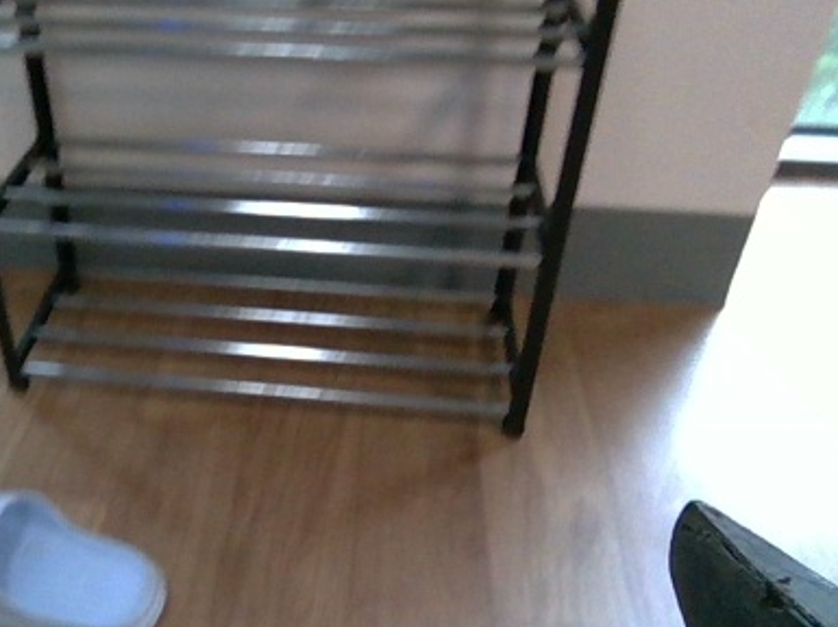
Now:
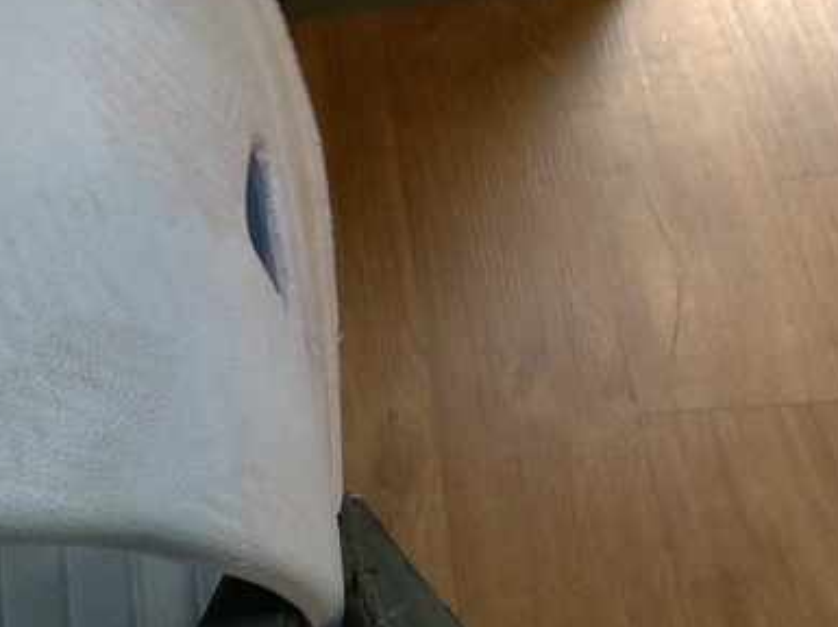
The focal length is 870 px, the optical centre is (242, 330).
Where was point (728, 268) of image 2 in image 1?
hidden
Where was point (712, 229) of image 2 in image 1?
hidden
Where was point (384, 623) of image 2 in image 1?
on the gripper
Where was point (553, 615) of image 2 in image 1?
out of view
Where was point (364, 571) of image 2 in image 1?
on the gripper
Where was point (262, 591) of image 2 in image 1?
on the gripper
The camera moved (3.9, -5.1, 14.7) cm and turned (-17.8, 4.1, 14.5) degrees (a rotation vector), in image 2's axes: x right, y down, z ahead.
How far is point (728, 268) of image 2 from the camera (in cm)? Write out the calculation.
In image 1: hidden, so can't triangulate
Depth by eye ≈ 54.6 cm
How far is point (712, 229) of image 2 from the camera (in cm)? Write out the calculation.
In image 1: hidden, so can't triangulate
Depth by eye ≈ 55.9 cm
